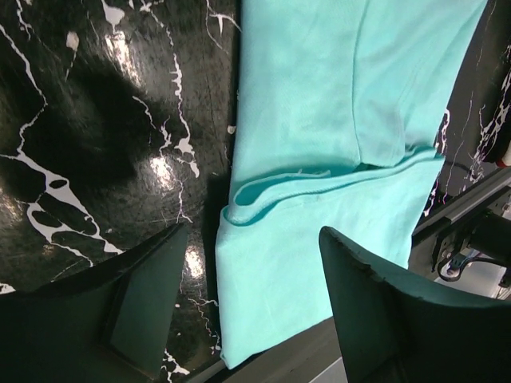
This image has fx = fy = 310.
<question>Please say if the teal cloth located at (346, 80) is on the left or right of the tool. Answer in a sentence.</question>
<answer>The side of the gripper that the teal cloth located at (346, 80) is on is the right.</answer>
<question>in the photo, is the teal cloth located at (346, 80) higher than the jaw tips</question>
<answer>Yes.</answer>
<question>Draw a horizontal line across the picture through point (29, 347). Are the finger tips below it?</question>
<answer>No.</answer>
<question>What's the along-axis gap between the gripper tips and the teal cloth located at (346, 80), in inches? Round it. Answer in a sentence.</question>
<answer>For the fingertips to be even with the teal cloth located at (346, 80), the arm must advance 4 in.</answer>
